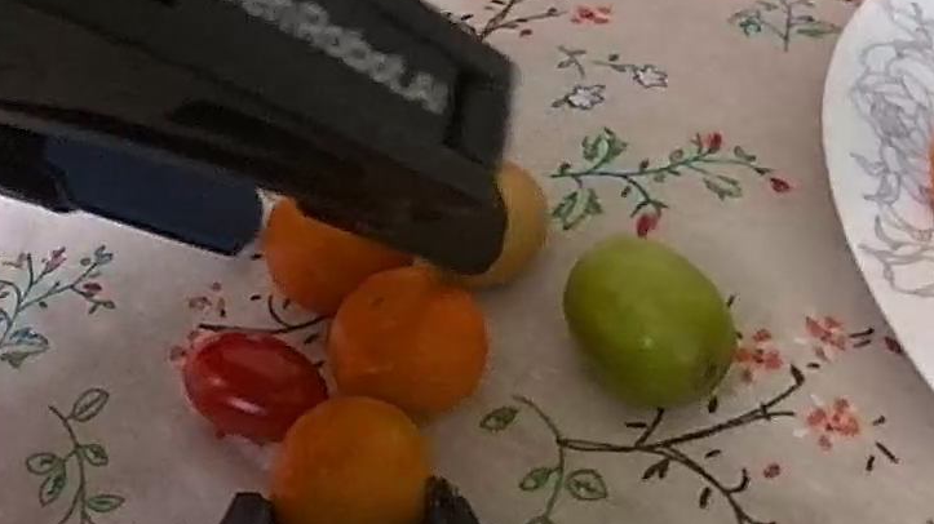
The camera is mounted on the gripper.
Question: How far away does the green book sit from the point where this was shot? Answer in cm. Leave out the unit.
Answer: not in frame

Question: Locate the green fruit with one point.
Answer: x=647, y=316

